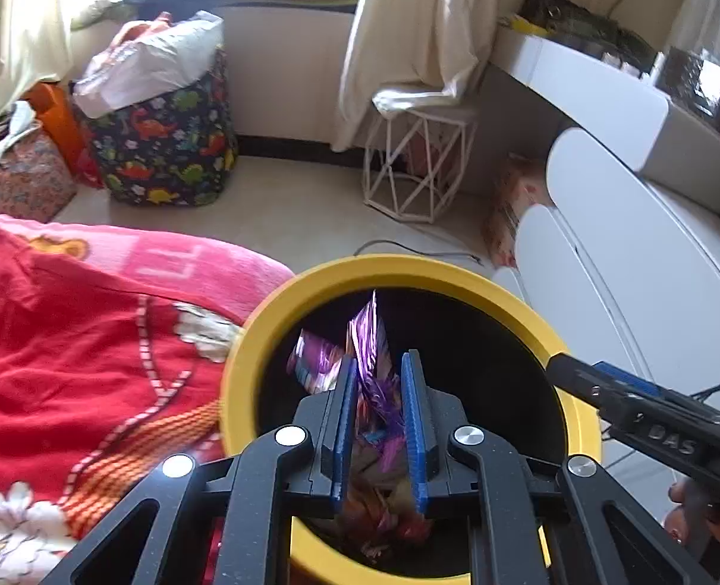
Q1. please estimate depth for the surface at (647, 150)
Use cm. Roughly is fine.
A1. 40cm

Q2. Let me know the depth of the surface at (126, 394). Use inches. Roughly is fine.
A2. 8in

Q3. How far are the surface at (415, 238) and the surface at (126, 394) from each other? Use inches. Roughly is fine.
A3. 43in

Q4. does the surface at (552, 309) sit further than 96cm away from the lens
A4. no

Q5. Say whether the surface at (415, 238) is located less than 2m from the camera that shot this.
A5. yes

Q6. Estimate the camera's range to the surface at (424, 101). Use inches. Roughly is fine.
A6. 38in

